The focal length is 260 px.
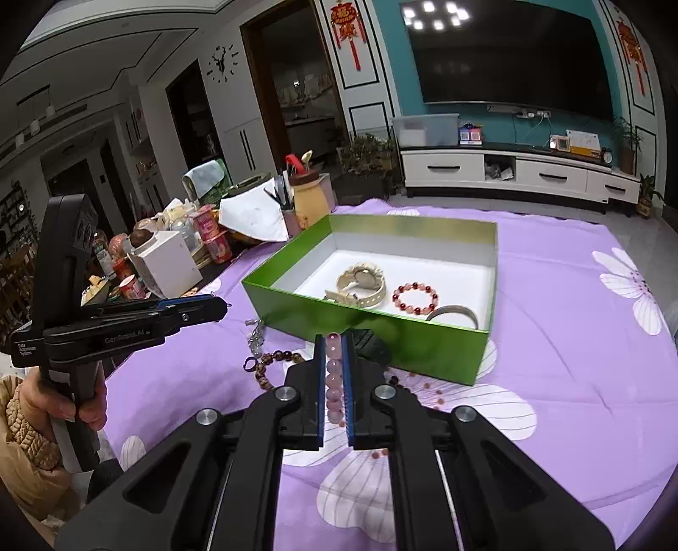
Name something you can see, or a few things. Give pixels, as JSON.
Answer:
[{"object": "tan quilted sleeve", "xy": [26, 427]}, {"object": "pale pink bead bracelet", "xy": [334, 381]}]

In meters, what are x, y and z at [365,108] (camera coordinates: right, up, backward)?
(0.250, 1.404, -1.860)

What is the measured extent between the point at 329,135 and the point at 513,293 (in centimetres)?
395.6

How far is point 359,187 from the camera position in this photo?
183.9cm

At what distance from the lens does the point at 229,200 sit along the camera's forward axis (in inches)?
23.66

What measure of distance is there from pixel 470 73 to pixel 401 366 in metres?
2.102

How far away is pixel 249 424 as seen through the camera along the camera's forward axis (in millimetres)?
63

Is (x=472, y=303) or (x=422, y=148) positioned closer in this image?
(x=472, y=303)

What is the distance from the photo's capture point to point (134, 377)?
29.5 centimetres

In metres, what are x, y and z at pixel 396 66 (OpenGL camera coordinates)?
(0.487, 1.650, -1.531)

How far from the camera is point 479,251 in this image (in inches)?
12.96

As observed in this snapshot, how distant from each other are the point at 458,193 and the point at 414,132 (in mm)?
550

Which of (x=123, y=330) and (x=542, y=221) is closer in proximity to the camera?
(x=123, y=330)

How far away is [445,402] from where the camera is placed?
19.9 centimetres

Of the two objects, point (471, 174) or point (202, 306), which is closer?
point (202, 306)

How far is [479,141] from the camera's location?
1.465 m

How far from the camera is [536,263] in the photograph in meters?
0.315

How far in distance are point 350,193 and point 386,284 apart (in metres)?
1.655
